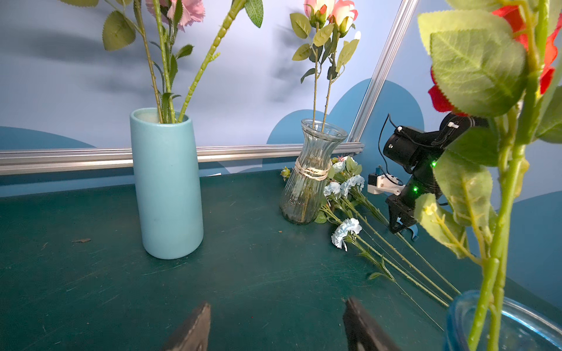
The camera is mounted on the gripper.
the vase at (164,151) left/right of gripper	Left
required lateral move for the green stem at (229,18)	Left
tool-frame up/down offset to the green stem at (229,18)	14 cm up
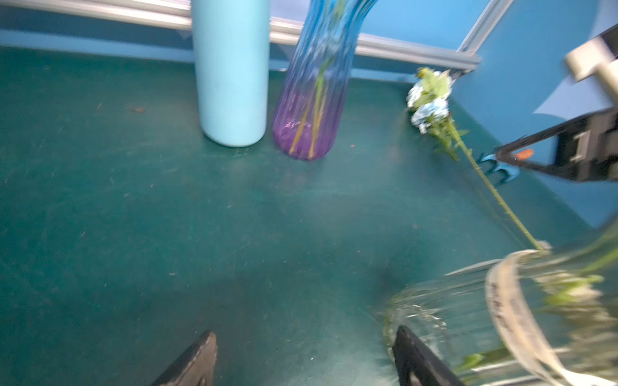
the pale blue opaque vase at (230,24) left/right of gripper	Left
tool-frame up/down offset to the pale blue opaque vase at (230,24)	14 cm up
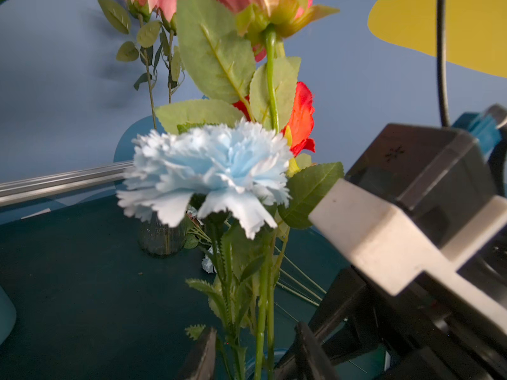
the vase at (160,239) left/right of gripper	Left
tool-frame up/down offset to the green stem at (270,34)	11 cm up
